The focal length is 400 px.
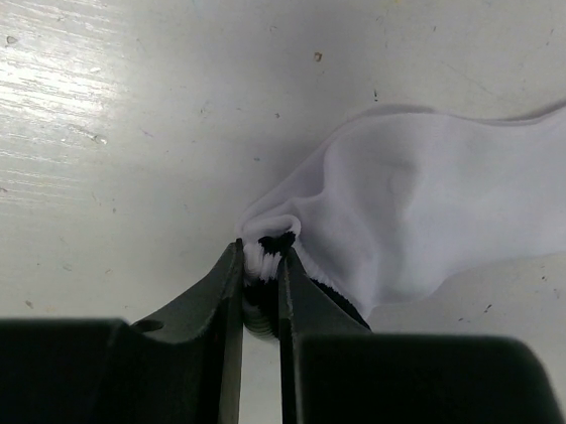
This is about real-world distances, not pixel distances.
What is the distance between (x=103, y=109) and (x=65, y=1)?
0.030 metres

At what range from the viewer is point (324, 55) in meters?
0.126

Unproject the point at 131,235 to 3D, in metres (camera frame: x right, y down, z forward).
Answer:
(-0.056, 0.009, 0.147)

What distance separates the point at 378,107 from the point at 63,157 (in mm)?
108

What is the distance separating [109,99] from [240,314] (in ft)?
0.251

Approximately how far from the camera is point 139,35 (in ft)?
0.368

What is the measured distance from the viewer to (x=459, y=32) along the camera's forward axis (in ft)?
0.430

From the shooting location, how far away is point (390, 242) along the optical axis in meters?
0.168

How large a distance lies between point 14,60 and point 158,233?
7.0 centimetres

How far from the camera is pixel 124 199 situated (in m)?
0.138

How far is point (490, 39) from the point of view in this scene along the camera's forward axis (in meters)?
0.135

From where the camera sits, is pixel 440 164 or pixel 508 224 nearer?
pixel 440 164

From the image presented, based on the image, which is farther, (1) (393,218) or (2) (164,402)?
(1) (393,218)

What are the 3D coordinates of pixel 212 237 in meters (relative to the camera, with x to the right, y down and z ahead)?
(-0.027, 0.010, 0.154)

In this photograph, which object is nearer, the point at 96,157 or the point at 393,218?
the point at 96,157

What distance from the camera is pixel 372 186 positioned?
0.154 m

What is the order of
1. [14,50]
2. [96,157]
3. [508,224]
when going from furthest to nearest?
[508,224] → [96,157] → [14,50]

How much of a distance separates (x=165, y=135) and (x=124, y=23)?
0.035m

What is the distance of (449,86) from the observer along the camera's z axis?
141mm

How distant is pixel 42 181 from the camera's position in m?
0.129

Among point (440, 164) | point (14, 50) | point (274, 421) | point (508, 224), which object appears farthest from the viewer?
point (274, 421)

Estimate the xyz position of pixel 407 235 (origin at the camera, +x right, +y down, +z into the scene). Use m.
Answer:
(0.053, 0.010, 0.168)

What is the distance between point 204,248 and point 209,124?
51 mm
